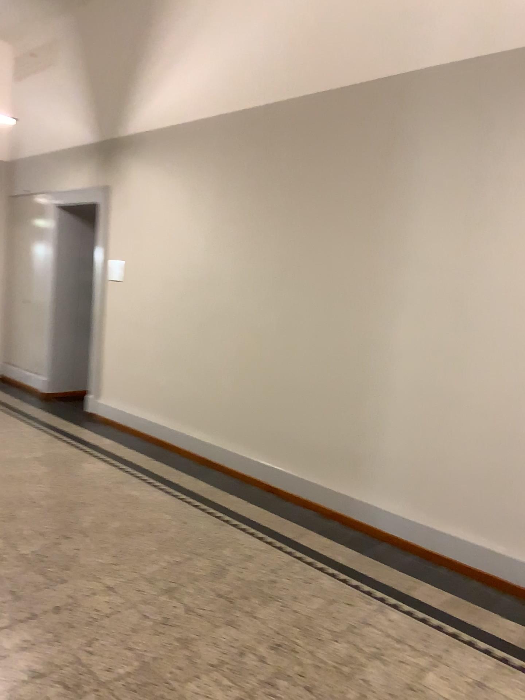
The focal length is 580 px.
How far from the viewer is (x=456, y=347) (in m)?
3.51

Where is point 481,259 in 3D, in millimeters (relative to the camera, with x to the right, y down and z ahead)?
(1285, -483, 3400)

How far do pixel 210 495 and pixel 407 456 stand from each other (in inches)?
58.8

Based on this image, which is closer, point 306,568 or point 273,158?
point 306,568

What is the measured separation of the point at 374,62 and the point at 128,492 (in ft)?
11.3

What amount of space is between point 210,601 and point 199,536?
735 mm

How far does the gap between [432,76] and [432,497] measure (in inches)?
104

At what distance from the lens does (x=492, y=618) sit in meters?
2.93

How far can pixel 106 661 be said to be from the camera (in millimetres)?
2396

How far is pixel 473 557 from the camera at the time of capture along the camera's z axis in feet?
11.3

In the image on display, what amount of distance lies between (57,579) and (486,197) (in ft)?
10.3

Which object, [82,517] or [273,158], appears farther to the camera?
[273,158]

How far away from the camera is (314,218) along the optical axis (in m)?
4.32

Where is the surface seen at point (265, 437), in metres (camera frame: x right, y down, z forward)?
(0.03, 0.77, 4.70)

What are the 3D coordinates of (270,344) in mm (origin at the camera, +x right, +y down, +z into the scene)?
(74, 18, 4656)

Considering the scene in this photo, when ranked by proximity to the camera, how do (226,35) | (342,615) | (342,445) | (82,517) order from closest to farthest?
(342,615), (82,517), (342,445), (226,35)

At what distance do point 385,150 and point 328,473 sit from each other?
2.28m

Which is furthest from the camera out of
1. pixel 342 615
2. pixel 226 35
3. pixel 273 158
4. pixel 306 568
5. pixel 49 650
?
pixel 226 35

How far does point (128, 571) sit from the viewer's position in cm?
311

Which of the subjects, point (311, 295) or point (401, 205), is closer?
point (401, 205)

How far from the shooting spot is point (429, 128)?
143 inches

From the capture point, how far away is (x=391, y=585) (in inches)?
126

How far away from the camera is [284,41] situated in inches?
177
